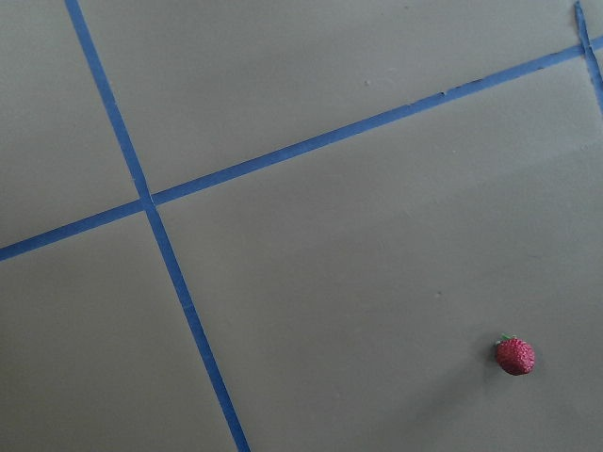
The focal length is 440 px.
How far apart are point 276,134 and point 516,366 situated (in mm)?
276

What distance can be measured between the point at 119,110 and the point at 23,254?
0.14 metres

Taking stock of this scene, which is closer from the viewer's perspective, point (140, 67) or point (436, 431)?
point (140, 67)

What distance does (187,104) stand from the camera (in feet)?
1.19

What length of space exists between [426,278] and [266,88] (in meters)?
0.21

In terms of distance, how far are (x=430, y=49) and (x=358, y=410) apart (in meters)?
0.32

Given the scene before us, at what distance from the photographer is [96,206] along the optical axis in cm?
36.0

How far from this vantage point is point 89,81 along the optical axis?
35.6 cm

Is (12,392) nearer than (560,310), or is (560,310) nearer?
(12,392)

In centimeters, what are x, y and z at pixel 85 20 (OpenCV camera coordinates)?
(-17.5, -16.9, 35.3)

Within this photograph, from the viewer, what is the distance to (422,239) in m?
0.38

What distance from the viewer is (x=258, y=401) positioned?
37.6 cm

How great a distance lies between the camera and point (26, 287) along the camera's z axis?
0.36 metres

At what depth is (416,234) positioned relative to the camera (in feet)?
1.24

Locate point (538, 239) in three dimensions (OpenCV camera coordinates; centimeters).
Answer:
(20.7, 1.0, 38.4)

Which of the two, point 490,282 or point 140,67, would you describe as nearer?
point 140,67

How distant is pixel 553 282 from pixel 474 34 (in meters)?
0.23

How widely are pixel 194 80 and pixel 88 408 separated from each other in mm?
288

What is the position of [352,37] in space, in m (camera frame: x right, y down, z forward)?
(0.043, -0.160, 0.367)

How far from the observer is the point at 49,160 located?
356 millimetres

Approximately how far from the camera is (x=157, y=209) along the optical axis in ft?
1.19
